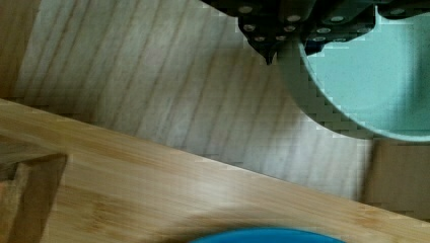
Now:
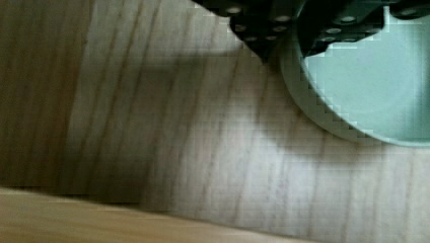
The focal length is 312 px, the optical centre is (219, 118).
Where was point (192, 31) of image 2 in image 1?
[117, 13]
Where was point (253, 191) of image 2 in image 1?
[146, 128]
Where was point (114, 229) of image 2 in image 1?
[33, 118]
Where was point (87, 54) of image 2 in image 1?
[39, 19]
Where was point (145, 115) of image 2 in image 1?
[76, 68]
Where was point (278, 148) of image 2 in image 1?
[167, 102]
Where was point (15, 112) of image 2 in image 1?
out of view
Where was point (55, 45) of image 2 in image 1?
[15, 12]
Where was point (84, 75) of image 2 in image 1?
[35, 34]
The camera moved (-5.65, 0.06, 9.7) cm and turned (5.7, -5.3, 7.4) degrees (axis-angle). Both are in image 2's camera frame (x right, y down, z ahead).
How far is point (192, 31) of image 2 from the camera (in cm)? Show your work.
In image 1: (117, 13)
Lens distortion: small
Corrected for the turn = (117, 13) rotated by (-5.7, 5.3, -7.4) degrees = (140, 60)
Shift in x = 140 - 192 = -52 px
Pixels from centre = 140 - 219 = -79 px
Depth = (focal length × move right - pixels from centre × move ahead) / shift = (312 × (-5.65) - (-79) × 9.7) / (-52) = (-1762.8 - (-766.3)) / (-52) = -996.5 / (-52) = 19.2 cm
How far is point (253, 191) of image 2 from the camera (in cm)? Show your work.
In image 1: (146, 128)
Lens distortion: small
Corrected for the turn = (146, 128) rotated by (-5.7, 5.3, -7.4) degrees = (179, 166)
Shift in x = 179 - 253 = -74 px
Pixels from centre = 179 - 219 = -40 px
Depth = (focal length × move right - pixels from centre × move ahead) / shift = (312 × (-5.65) - (-40) × 9.7) / (-74) = (-1762.8 - (-388)) / (-74) = -1374.8 / (-74) = 18.6 cm
